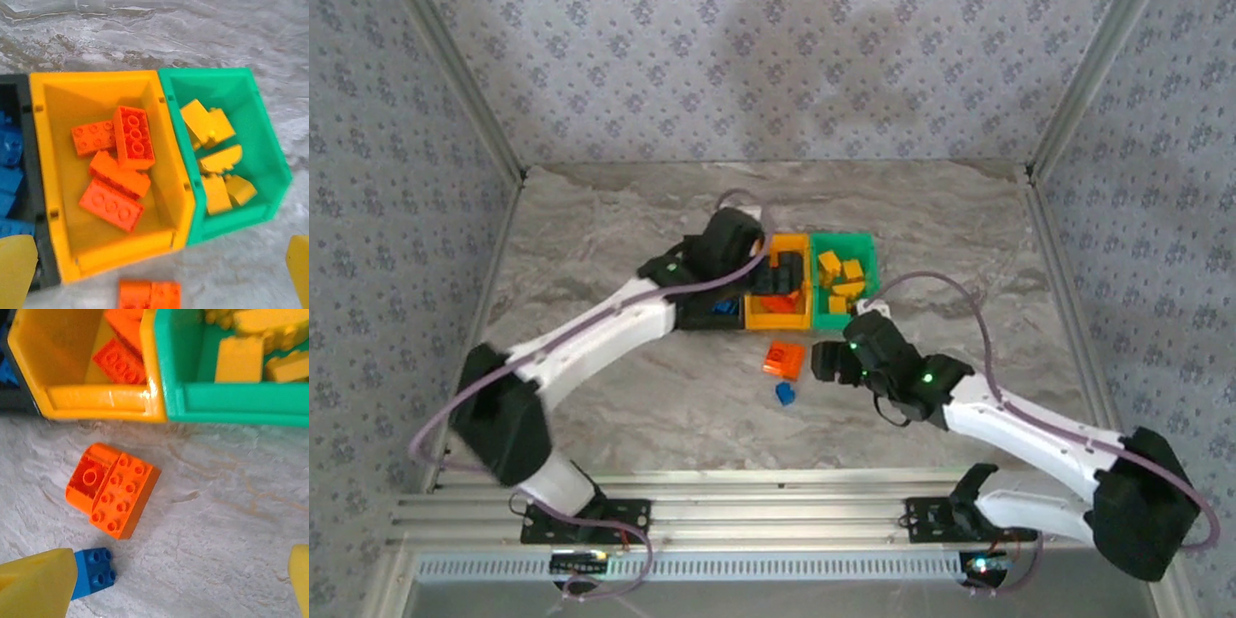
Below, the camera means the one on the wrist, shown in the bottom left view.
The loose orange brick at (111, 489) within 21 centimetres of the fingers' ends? yes
